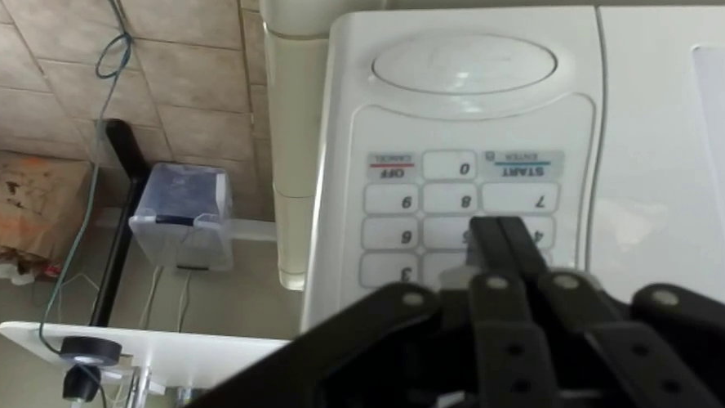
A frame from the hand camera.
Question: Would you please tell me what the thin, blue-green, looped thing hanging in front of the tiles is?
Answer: It appears to be a cable.

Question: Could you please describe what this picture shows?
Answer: A black gripper is reaching toward the upside-down number buttons of a white microwave, with a tiled wall, a clear plastic container and some cables off to the left.

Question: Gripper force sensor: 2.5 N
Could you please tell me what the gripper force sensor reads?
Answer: 2.5 N

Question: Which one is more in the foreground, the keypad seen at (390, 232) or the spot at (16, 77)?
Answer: the keypad seen at (390, 232)

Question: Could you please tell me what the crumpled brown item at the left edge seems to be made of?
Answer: It seems to be made of paper.

